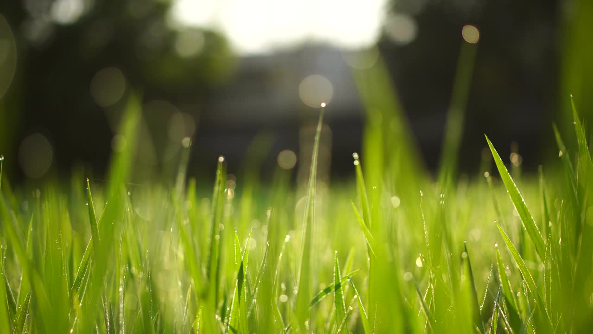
Question: How far does the backlit grass blade @ (x=307, y=234) lie from the point of view of this shot?
(1) 20.7 cm
(2) 14.6 cm
(3) 10.2 cm
(4) 29.5 cm
Answer: 2

Question: How far is the surface at (x=587, y=26) from where the picture was taken?
(1) 14.9 cm
(2) 7.0 cm
Answer: 1

Question: Length of the straight line joining the backlit grass blade @ (x=307, y=234) and the surface at (x=587, y=26)?
(1) 10.5 cm
(2) 5.1 cm
(3) 21.6 cm
(4) 44.4 cm
Answer: 1

